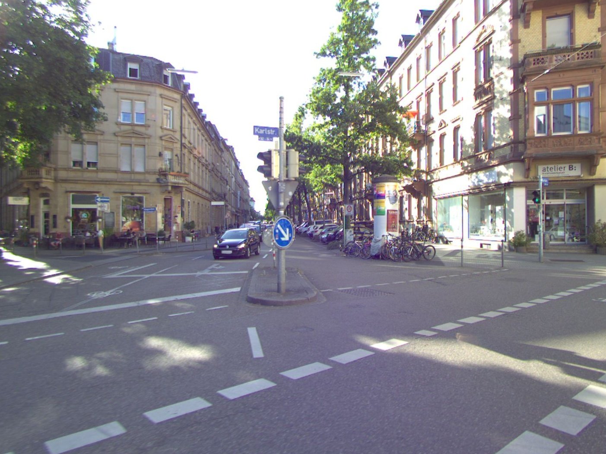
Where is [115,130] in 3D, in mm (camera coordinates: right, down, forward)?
(-14458, -7171, 32785)

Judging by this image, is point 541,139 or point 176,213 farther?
point 176,213

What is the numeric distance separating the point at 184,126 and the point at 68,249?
1552cm

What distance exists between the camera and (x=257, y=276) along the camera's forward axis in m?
11.5

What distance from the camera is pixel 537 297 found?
28.2ft

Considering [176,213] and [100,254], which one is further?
[176,213]

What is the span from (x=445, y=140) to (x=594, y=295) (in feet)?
77.6

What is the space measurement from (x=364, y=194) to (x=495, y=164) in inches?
1105

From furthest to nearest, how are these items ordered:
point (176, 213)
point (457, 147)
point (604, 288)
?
point (176, 213)
point (457, 147)
point (604, 288)

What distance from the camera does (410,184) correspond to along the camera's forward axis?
35720 millimetres

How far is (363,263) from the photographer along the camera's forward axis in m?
17.8

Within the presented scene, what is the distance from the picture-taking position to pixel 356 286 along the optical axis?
33.9ft

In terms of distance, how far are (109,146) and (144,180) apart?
358cm

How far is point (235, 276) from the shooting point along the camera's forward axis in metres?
12.7

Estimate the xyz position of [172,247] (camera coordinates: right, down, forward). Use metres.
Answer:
(-9.19, 1.35, 30.11)

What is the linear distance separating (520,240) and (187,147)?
28999 mm

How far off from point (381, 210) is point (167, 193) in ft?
62.5

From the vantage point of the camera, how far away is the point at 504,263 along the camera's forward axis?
1690cm

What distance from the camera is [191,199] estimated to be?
41.9 m

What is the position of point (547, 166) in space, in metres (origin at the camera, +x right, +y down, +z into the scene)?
(11.98, -2.86, 21.09)

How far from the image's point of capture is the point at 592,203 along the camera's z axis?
69.9 ft

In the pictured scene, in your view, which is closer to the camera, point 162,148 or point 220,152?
point 162,148

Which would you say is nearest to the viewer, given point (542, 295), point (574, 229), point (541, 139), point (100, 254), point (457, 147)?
point (542, 295)
